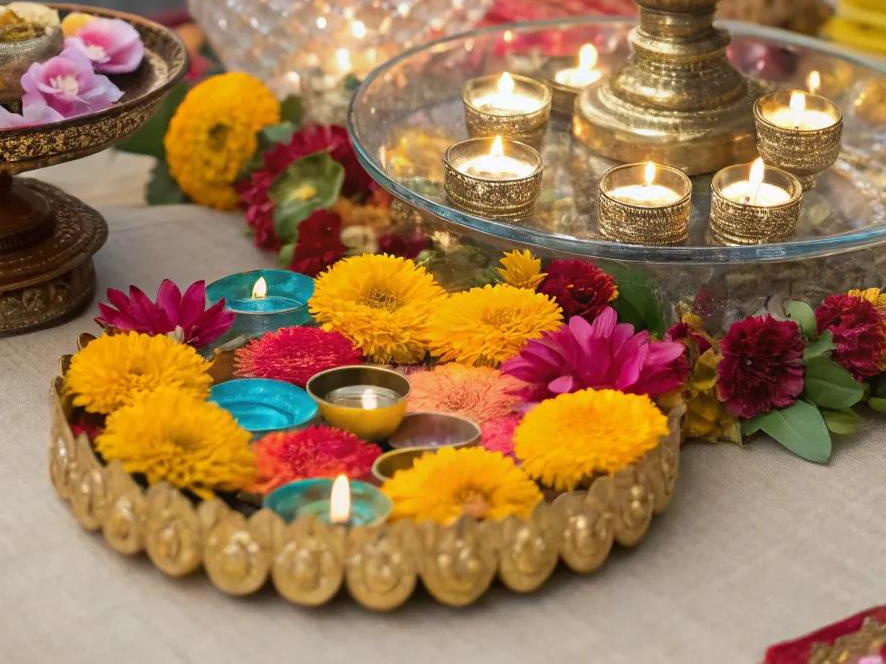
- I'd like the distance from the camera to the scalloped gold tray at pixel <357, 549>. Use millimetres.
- Its depth is about 1306mm.
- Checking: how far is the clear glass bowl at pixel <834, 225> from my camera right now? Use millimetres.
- The camera is 1510mm from the clear glass bowl at pixel <834, 225>.
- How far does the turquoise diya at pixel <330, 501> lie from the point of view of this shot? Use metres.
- 1.333m from the camera.
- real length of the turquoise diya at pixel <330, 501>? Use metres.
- Around 0.048m, longest side.
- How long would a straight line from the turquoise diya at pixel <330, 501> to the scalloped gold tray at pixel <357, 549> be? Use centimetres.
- Around 3.2cm.
